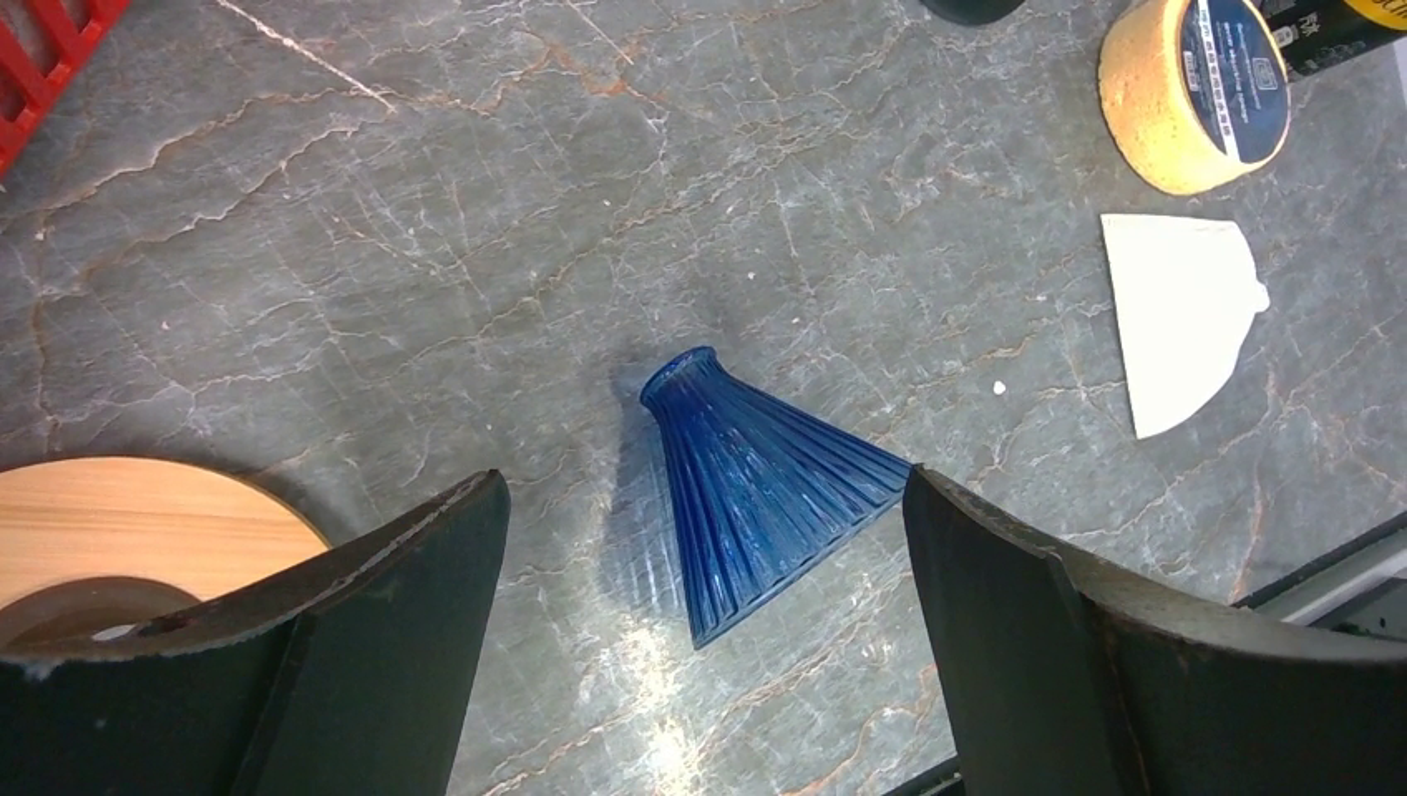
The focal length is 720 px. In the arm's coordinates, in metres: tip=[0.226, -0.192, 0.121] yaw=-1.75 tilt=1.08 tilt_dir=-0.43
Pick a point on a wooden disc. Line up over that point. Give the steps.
Wooden disc: pixel (105, 518)
Going straight down, the gripper lands at: (576, 494)
Error right in the picture ≈ -0.124 m
Error up in the picture ≈ -0.006 m
Picture right, in the arm's axes = (cos(yaw), sin(yaw)) = (cos(-1.75), sin(-1.75)) = (-0.178, -0.984)
Picture up, in the arm's axes = (-sin(yaw), cos(yaw)) = (0.984, -0.178)
Move = error right × picture right + error up × picture up = -0.124 × (-0.178, -0.984) + (-0.006) × (0.984, -0.178) = (0.016, 0.123) m
Goal = tip + move = (0.226, -0.192) + (0.016, 0.123) = (0.242, -0.069) m
Length of the move = √(0.016² + 0.123²) = 0.124 m
Already lined up (within 0.02 m)? 0.124 ≥ 0.02, so no
